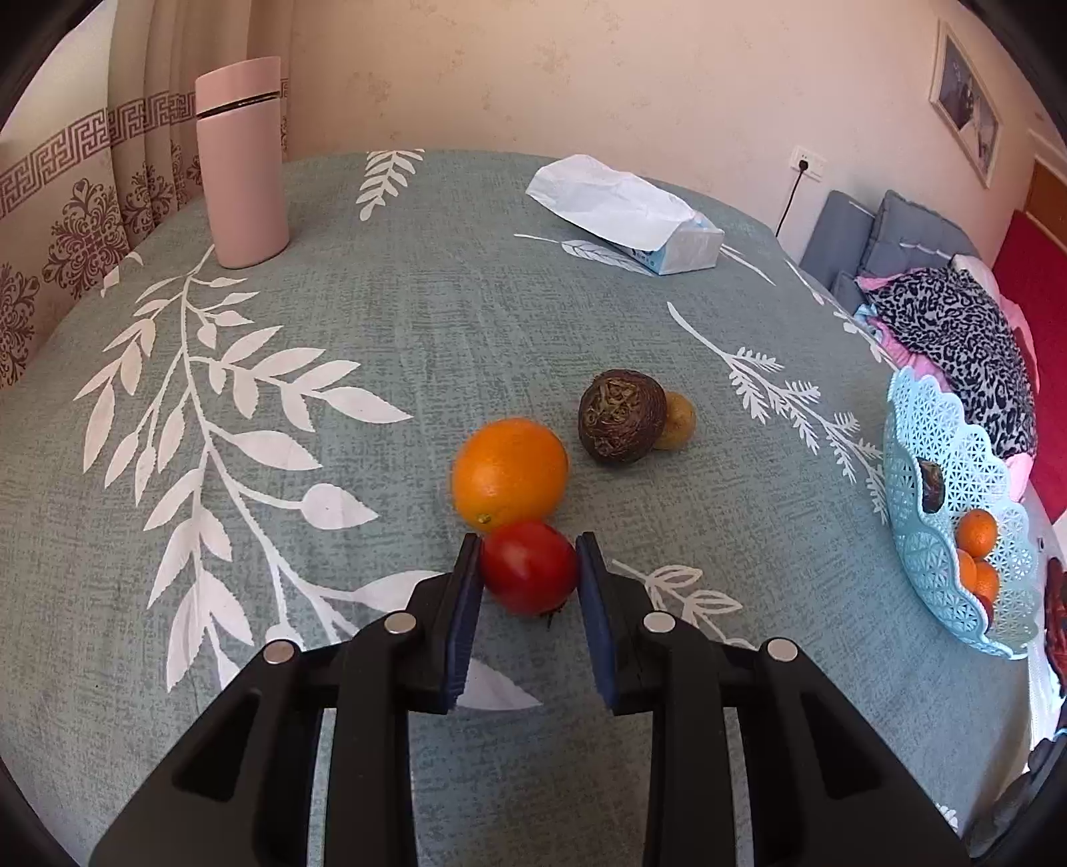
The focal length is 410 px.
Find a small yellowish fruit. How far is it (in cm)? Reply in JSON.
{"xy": [679, 421], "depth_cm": 16.8}
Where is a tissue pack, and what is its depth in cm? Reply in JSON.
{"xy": [627, 213], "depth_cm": 27.0}
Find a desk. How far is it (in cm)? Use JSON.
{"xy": [414, 333], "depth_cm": 20.4}
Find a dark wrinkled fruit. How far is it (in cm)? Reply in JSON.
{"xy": [619, 416], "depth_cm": 15.5}
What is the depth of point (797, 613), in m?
0.136
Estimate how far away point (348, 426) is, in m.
0.160
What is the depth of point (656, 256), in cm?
28.7
